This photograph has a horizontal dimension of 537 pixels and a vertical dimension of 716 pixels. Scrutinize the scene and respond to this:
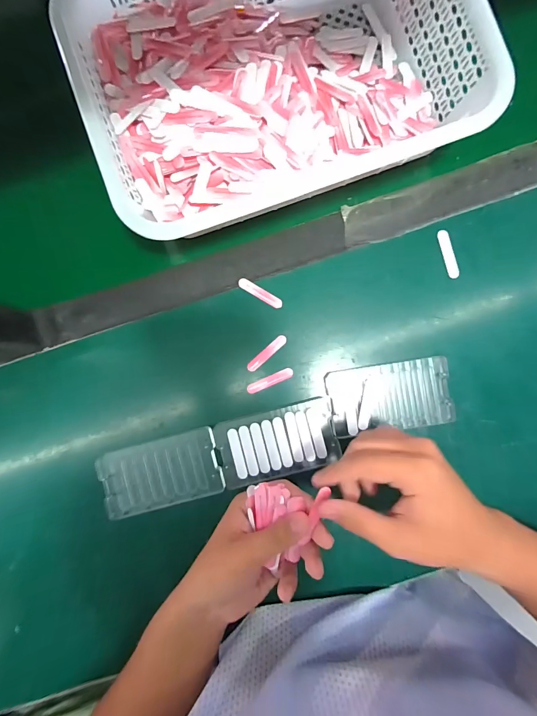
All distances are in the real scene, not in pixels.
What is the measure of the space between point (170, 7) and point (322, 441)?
1.497 ft

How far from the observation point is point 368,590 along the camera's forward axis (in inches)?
13.63

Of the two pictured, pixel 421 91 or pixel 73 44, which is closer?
pixel 73 44

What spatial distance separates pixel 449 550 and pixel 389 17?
52.2 centimetres

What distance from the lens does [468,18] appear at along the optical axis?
0.980 ft

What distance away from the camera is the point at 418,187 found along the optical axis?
0.36m

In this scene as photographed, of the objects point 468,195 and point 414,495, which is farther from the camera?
point 468,195

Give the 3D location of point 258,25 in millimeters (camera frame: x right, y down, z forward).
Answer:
(-10, -329, 334)

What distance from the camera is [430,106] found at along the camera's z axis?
14.15 inches

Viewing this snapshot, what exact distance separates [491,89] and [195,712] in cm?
55.6

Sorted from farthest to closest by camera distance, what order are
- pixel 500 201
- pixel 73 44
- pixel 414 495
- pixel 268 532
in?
pixel 500 201, pixel 73 44, pixel 268 532, pixel 414 495

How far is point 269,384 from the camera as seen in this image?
36.0 centimetres

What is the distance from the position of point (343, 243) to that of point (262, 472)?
0.25m

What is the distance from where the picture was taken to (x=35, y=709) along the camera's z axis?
0.49 m

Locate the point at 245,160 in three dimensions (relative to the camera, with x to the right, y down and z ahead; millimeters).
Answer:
(-21, -182, 310)

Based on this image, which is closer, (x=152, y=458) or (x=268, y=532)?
(x=268, y=532)

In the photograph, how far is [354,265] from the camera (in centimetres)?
36.2

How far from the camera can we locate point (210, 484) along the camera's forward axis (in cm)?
34.2

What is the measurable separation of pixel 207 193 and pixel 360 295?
184 mm

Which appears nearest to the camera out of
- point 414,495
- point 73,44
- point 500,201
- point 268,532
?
point 414,495

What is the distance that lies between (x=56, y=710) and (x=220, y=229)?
719mm

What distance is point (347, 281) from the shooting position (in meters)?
0.36

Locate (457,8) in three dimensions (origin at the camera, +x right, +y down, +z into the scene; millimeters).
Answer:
(171, -316, 306)
